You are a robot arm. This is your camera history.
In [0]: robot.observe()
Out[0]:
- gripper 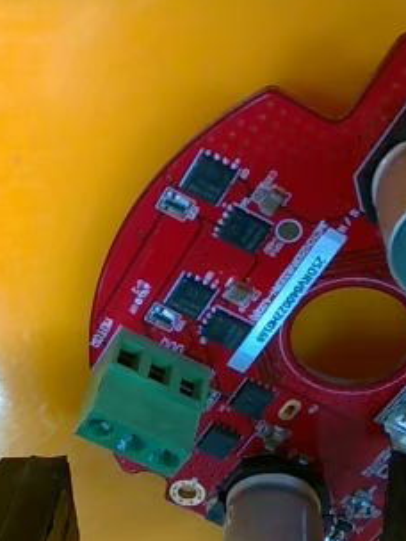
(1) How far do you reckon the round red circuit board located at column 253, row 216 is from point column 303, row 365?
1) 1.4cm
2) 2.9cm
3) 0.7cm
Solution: 2
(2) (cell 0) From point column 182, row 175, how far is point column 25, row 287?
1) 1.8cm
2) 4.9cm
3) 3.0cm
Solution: 3
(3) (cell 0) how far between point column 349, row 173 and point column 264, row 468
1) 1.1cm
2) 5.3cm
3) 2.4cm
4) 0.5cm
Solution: 2
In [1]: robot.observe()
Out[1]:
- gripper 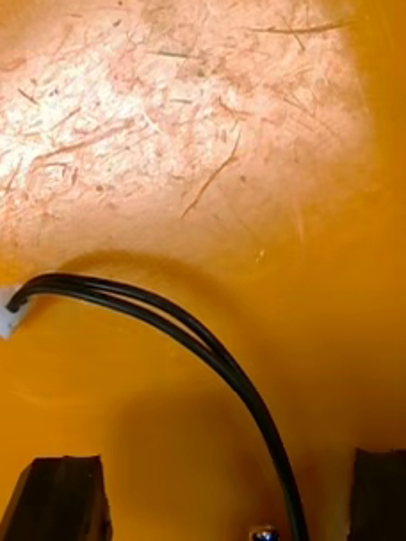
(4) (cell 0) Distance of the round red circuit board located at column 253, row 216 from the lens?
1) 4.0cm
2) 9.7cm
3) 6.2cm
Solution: 2
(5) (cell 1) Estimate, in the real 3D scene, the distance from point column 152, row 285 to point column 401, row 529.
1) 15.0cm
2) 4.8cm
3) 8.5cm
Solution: 2
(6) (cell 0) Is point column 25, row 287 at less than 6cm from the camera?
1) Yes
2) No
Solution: 2
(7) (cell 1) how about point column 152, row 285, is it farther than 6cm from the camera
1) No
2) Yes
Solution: 2
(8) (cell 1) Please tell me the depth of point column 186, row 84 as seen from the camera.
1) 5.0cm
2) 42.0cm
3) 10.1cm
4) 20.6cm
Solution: 3
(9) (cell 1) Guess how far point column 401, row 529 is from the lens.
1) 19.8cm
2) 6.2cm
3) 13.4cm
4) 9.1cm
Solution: 4
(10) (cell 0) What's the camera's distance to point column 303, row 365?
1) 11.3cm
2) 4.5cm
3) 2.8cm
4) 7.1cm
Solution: 1
